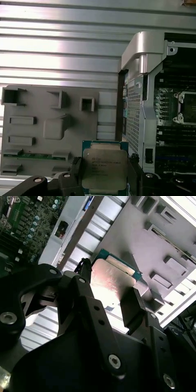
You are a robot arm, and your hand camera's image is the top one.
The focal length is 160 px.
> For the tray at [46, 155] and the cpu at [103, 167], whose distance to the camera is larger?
The tray.
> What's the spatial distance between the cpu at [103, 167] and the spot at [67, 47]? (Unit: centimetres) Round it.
31 centimetres.
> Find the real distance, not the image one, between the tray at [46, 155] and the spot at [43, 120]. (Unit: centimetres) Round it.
8 centimetres.
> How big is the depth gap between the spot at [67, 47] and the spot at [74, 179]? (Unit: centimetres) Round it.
29 centimetres.
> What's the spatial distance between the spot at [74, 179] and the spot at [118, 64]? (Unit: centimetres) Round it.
31 centimetres.
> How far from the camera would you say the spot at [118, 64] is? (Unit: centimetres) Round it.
38 centimetres.
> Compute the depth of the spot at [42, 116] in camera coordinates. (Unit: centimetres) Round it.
37 centimetres.
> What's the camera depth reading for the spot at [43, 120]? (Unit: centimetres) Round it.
37 centimetres.
